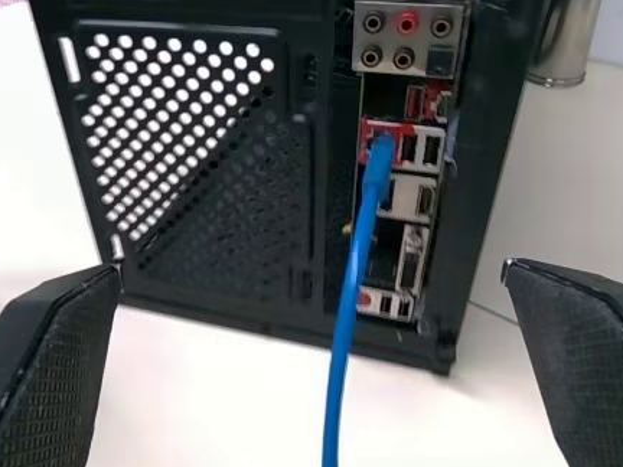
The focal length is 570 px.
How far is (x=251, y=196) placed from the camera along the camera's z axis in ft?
0.780

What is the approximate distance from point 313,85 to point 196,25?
0.046 m

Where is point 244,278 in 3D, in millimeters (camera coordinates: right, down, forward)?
(-32, 21, 267)

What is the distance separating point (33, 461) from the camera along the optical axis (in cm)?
6.3

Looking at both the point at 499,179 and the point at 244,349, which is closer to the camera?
the point at 499,179

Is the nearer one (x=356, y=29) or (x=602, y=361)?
(x=602, y=361)

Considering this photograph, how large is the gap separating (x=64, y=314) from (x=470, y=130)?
0.515 ft

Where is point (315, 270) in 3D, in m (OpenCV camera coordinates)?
(0.001, 0.016, 0.255)

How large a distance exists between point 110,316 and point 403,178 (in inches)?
5.59

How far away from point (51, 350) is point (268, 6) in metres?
0.149

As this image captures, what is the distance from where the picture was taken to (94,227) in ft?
0.892

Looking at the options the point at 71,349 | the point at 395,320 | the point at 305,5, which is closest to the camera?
the point at 71,349

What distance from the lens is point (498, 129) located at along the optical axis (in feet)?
0.633

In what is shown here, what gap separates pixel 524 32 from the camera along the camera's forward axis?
0.174m

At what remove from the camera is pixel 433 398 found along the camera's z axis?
0.882 feet

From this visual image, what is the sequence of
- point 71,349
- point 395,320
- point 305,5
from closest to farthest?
1. point 71,349
2. point 305,5
3. point 395,320

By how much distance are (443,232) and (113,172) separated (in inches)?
5.64

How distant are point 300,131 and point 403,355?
0.402ft

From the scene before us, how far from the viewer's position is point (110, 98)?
0.223m

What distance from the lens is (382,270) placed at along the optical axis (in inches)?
9.70

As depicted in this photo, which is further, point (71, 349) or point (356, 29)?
point (356, 29)

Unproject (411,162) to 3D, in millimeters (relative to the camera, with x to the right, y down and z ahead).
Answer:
(36, -26, 209)

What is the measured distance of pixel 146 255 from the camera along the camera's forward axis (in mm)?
275
